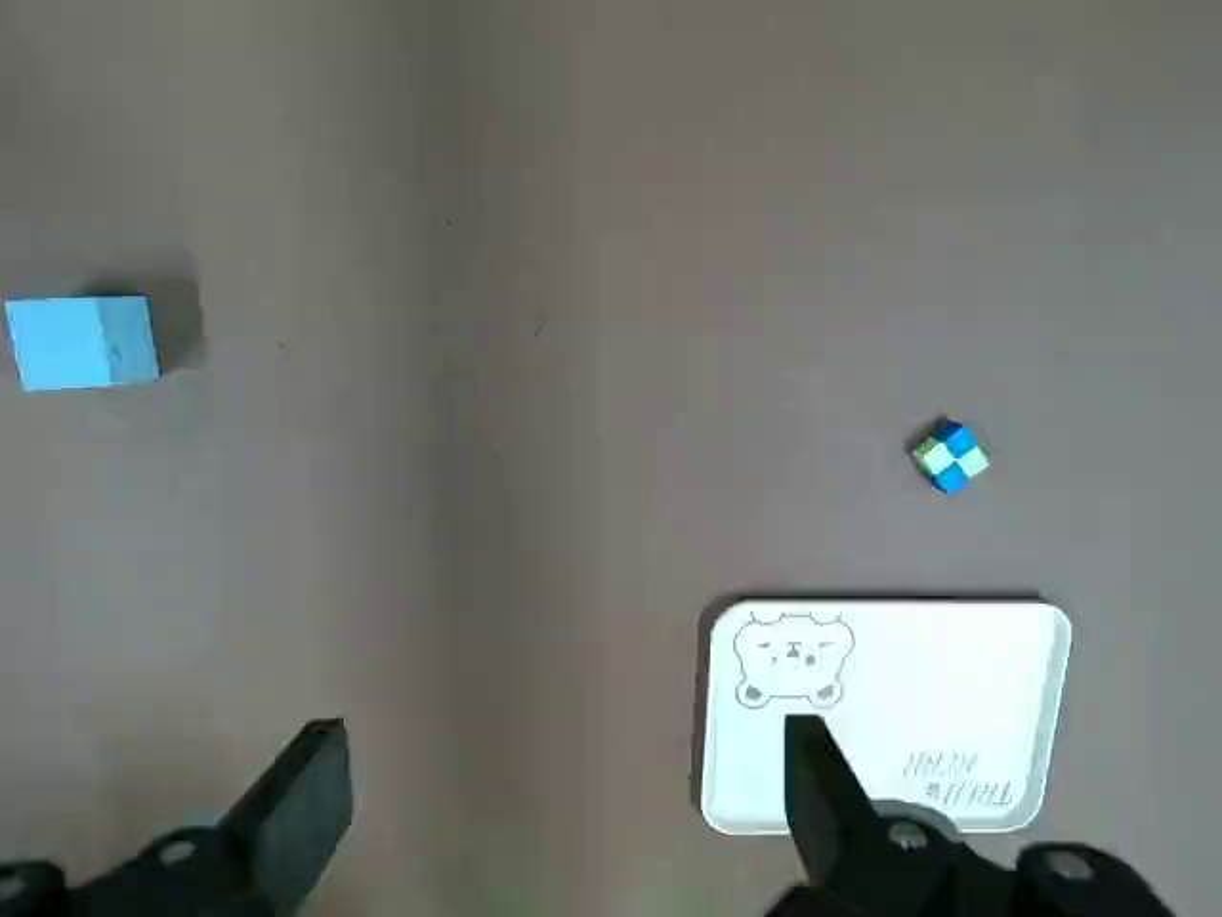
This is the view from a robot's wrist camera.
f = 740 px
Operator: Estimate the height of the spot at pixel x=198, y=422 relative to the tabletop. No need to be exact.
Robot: 0 centimeters
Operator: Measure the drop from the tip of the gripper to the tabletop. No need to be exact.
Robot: 42 centimeters
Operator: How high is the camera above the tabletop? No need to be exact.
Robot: 56 centimeters
